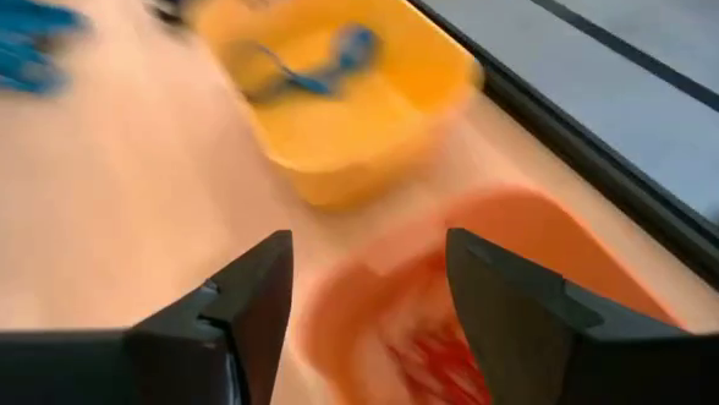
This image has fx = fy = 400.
Along the gripper's pointing direction, the yellow basket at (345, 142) lies ahead of the fingertips by 22.1 cm.
